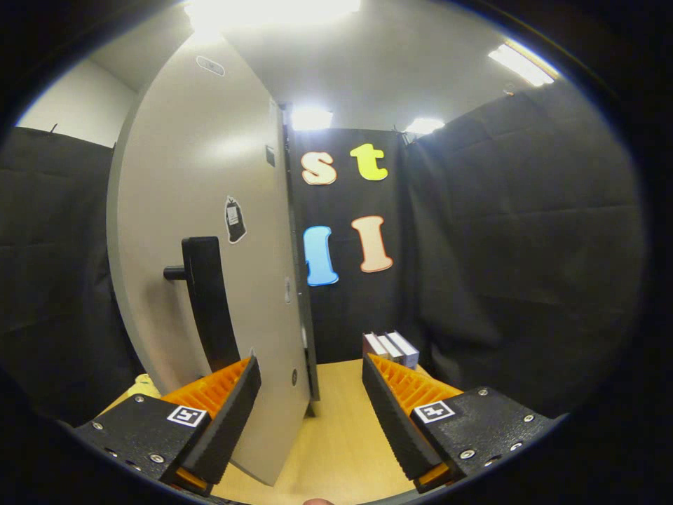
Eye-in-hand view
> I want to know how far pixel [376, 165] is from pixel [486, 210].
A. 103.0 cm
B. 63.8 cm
B. 63.8 cm
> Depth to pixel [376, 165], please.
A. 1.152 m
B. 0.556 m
A. 1.152 m
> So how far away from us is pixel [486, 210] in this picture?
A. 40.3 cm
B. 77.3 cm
B. 77.3 cm
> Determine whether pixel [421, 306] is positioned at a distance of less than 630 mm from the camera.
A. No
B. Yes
A. No
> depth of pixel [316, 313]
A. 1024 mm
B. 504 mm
A. 1024 mm
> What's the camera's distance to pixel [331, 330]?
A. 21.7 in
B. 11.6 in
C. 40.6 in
C. 40.6 in
